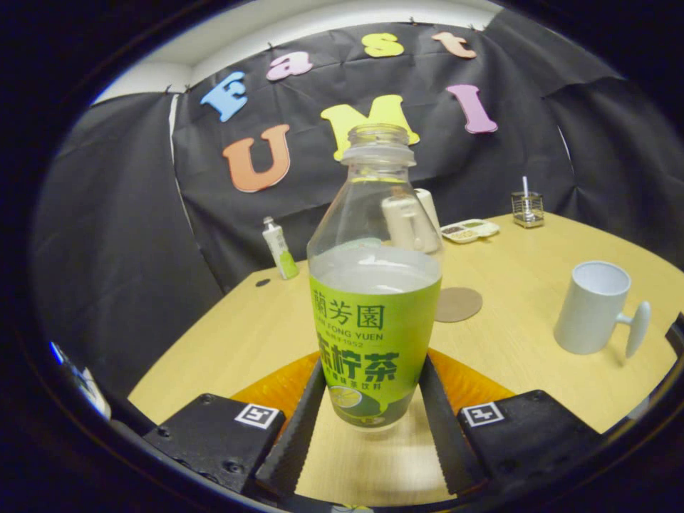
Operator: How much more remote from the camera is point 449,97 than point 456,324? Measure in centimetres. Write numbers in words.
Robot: Thirty-nine centimetres.
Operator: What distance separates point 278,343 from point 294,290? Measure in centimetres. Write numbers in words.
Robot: Twenty-four centimetres.
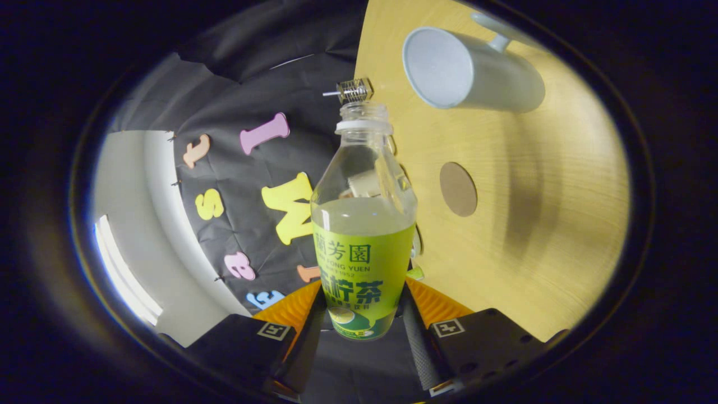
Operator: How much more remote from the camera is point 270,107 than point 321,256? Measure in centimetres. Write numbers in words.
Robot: Sixty-five centimetres.
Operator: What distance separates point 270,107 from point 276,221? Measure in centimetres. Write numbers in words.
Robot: Seventy-three centimetres.
